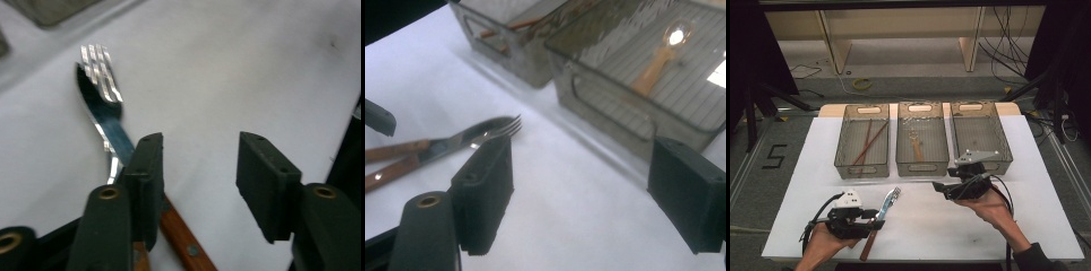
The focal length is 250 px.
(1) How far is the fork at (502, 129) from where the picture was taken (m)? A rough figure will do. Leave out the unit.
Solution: 0.26
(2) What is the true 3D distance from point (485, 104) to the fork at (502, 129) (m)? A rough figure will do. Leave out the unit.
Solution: 0.05
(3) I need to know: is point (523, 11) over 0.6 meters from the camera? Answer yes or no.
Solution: No
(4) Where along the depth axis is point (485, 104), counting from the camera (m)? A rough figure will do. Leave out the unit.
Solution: 0.29
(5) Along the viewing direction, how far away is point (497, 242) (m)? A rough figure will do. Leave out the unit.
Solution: 0.20
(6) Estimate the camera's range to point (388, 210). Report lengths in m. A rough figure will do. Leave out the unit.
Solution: 0.24
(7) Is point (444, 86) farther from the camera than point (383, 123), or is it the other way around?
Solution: point (444, 86)
